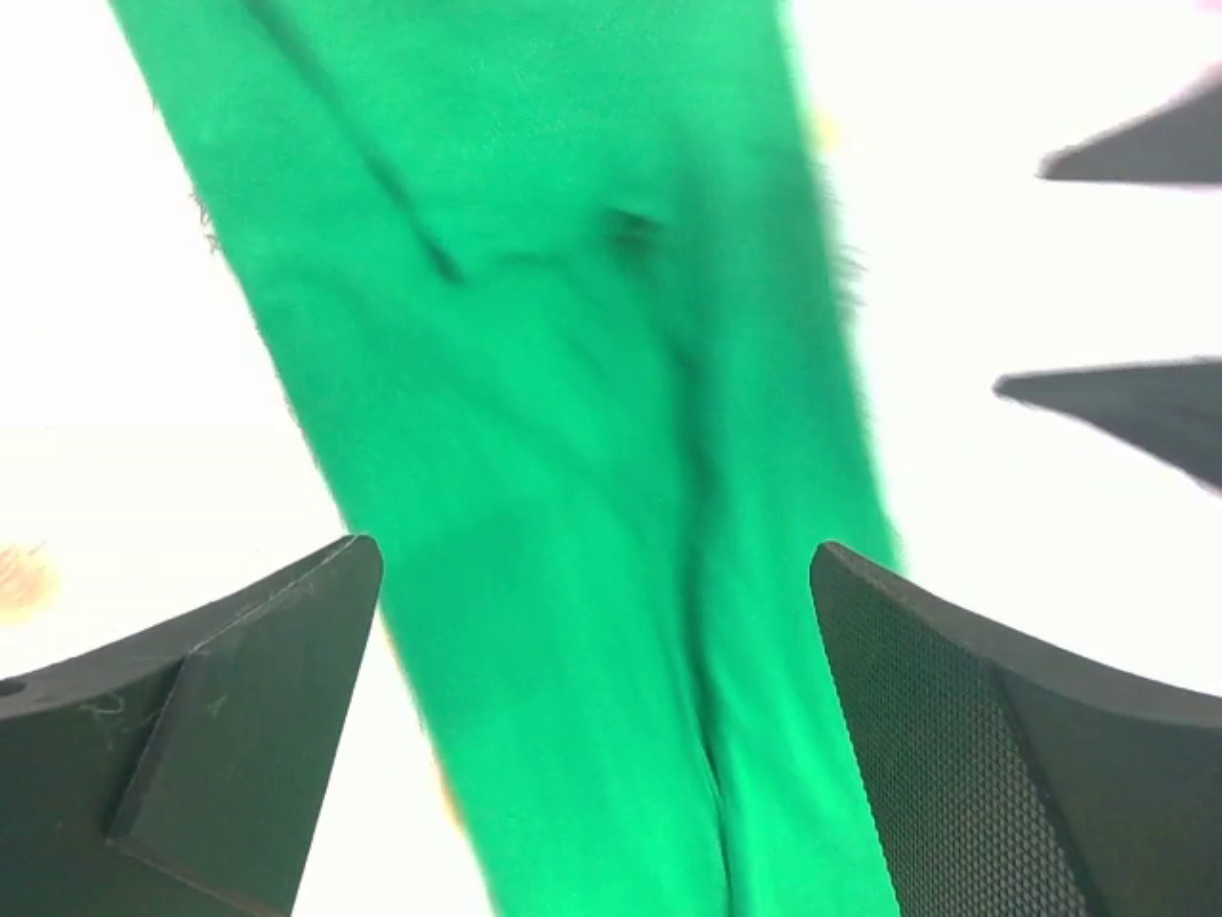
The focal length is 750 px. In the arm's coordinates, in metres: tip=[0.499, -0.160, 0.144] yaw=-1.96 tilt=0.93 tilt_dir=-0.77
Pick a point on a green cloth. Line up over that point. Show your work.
Green cloth: pixel (520, 228)
Going straight down, the gripper lands at: (436, 504)
Gap right in the picture ≈ 0.028 m
Gap up in the picture ≈ 0.096 m
Picture right, in the arm's axes = (cos(yaw), sin(yaw)) = (cos(-1.96), sin(-1.96)) = (-0.379, -0.925)
Picture up, in the arm's axes = (-sin(yaw), cos(yaw)) = (0.925, -0.379)
Move = gap right * picture right + gap up * picture up = 0.028 * (-0.379, -0.925) + 0.096 * (0.925, -0.379) = (0.078, -0.062) m
Target = tip + move = (0.499, -0.160) + (0.078, -0.062) = (0.577, -0.222) m
Length of the move = sqrt(0.078^2 + (-0.062)^2) = 0.100 m
Lined up to begin with (within 0.02 m)? 0.100 >= 0.02, so no
